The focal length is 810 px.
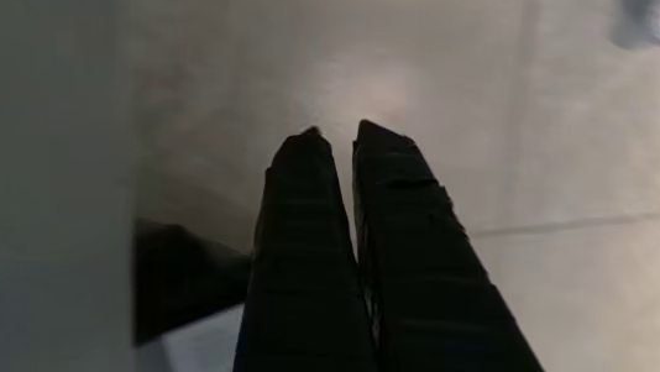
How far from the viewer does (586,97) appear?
3.771 feet

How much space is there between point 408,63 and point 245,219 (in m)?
0.280

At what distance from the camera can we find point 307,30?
0.939 meters

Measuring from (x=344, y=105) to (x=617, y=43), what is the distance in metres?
0.424

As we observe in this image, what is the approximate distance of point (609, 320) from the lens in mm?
1306

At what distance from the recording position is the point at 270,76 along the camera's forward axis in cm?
93.6

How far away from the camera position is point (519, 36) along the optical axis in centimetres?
106.9

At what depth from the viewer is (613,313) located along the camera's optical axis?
130.6 cm

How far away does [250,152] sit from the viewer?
95.3 cm

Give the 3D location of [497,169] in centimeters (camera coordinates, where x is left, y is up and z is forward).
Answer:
(-22.8, 2.2, 112.2)

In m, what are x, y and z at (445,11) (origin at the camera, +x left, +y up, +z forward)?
(-0.141, 0.216, 1.011)

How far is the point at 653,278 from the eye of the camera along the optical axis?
4.328 ft

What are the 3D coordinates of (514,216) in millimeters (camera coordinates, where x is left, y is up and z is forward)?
(-260, -45, 1162)

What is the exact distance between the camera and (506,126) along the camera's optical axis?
3.629 ft
